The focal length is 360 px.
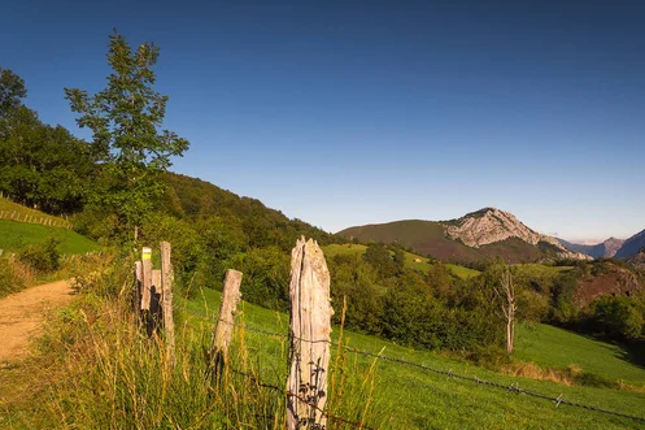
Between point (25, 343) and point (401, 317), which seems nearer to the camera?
point (25, 343)

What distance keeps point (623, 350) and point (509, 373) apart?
3884 cm

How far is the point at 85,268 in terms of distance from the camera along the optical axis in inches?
484

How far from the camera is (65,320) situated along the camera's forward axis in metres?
8.04

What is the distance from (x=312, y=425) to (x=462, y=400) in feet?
34.8

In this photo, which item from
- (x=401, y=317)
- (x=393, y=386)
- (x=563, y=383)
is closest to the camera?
(x=393, y=386)

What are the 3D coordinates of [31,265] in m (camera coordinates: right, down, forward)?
(-14.43, 2.59, 18.39)

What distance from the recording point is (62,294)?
46.2 feet

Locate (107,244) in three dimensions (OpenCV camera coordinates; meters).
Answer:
(-6.48, 0.94, 11.08)

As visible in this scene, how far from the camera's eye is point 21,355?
25.4ft

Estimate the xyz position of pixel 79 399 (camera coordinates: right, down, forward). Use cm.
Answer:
(-207, 159, 308)

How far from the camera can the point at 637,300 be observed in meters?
64.2

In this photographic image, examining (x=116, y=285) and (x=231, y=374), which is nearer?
(x=231, y=374)

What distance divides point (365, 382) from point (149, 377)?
1.96 metres

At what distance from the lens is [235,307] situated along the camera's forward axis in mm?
4201

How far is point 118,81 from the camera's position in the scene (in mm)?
10745

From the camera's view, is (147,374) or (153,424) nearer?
(153,424)

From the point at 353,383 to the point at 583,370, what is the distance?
36245 millimetres

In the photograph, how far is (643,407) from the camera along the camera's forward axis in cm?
1629

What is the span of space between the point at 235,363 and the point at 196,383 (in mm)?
364

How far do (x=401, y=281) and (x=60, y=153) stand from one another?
61555 millimetres

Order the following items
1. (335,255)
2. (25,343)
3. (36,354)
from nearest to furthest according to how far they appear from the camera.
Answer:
(36,354) → (25,343) → (335,255)

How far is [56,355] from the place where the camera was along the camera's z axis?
6.16m
